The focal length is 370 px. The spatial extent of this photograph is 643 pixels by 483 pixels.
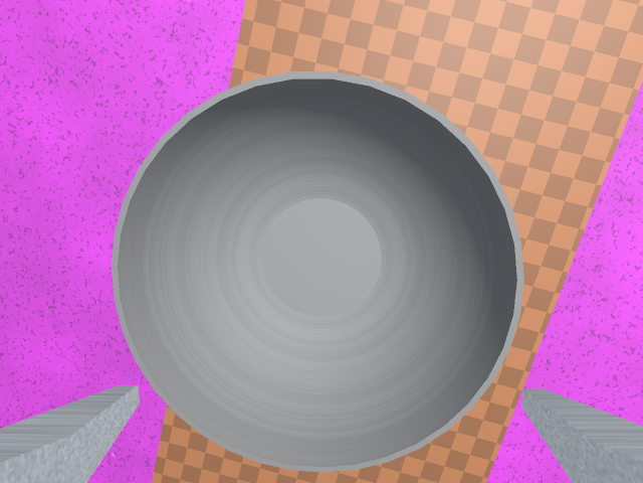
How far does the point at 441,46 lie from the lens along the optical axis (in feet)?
0.703

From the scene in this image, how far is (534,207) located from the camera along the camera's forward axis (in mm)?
226

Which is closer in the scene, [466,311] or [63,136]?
[466,311]

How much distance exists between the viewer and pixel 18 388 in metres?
0.273

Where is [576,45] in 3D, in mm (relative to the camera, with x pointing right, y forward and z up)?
(145, 209, 111)

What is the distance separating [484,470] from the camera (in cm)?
25.7

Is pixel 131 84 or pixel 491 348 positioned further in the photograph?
pixel 131 84

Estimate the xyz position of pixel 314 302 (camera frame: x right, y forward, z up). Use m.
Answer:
(-0.004, 0.241, -0.040)

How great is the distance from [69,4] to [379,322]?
27.4cm

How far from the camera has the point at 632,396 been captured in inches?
9.51

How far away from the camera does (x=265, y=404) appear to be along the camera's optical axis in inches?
8.42

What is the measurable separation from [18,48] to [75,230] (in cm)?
11.8

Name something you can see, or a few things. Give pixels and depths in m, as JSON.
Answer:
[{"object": "bowl", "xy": [317, 271], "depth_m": 0.238}]

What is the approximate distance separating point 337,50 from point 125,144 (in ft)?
0.480

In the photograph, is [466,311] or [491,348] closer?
[491,348]

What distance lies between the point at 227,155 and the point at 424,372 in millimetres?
161

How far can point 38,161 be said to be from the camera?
9.58 inches

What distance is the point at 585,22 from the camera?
0.679 feet
